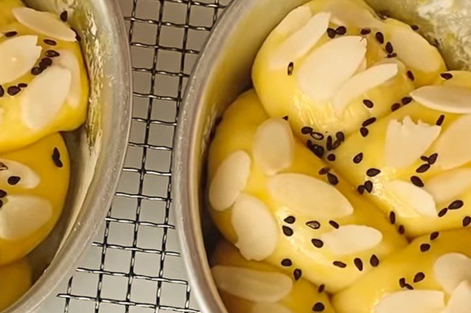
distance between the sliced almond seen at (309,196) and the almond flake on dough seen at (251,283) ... 0.026 m
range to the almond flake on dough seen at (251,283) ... 0.312 m
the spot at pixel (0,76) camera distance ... 0.314 m
